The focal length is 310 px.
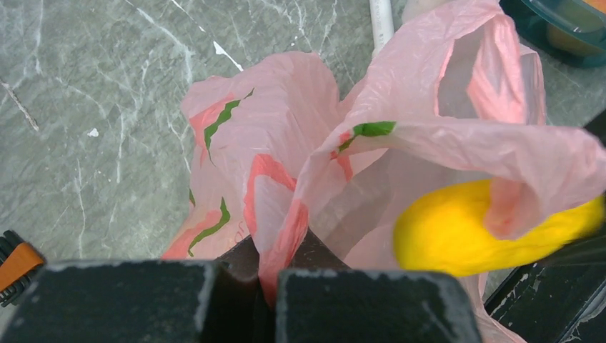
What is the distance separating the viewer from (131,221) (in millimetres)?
335

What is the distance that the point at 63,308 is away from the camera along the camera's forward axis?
0.102ft

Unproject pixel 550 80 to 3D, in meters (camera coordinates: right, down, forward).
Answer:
(0.307, -0.115, 0.376)

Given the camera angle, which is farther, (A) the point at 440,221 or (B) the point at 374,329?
(A) the point at 440,221

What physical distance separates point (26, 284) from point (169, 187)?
0.549 feet

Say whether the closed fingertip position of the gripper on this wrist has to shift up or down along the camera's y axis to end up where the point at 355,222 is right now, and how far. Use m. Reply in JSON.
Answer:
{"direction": "down", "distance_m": 0.035}

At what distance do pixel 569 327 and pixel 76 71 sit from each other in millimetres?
620

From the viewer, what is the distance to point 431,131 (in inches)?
4.29

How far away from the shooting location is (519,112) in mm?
148

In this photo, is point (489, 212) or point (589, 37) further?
point (589, 37)

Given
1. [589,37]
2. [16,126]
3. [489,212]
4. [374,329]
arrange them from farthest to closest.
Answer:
1. [16,126]
2. [589,37]
3. [489,212]
4. [374,329]

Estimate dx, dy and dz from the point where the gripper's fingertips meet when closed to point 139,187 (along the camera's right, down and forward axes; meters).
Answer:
(-0.176, -0.002, 0.194)

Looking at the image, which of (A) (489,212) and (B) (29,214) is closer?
(A) (489,212)

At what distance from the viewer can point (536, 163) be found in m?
0.108

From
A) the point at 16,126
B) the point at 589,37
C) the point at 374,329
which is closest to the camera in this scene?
the point at 374,329

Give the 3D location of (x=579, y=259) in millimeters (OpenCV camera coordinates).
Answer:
(143, 44, 157)

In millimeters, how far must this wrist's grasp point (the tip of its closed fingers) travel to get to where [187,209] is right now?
224

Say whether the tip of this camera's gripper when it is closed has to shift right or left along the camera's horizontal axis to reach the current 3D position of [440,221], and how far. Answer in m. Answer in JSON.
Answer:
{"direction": "right", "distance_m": 0.074}

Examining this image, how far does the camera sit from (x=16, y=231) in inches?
13.03

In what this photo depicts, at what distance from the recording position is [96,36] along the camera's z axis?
384 mm

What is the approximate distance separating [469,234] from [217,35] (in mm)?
365

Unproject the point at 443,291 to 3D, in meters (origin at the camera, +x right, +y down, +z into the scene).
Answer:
(0.015, 0.012, 0.032)

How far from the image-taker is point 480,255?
5.76 inches

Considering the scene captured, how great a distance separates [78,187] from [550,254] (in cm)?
42.3

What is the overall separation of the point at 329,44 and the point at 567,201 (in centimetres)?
32.5

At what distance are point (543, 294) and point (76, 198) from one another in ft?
1.688

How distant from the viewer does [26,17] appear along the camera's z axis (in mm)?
389
